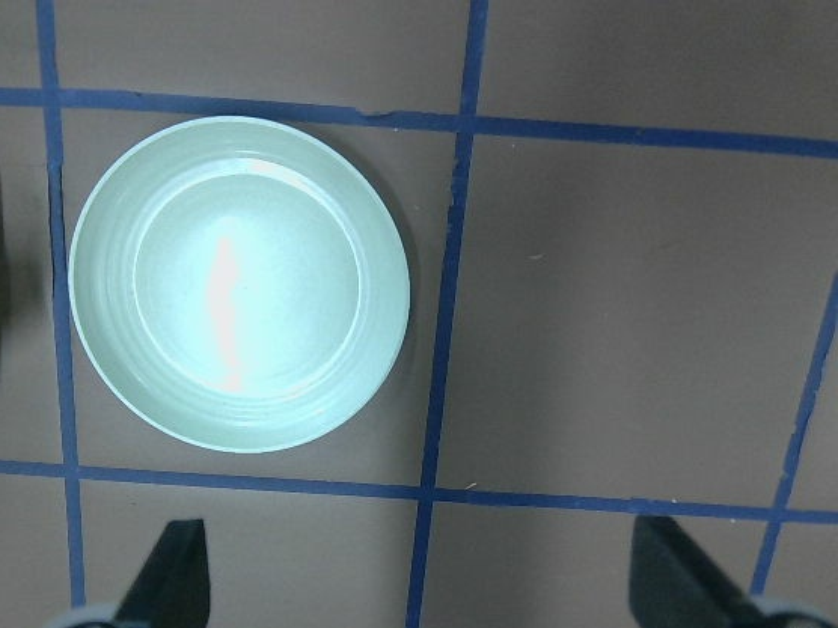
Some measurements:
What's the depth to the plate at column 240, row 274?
423 mm from the camera.
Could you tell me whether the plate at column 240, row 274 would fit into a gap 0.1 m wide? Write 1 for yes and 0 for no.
0
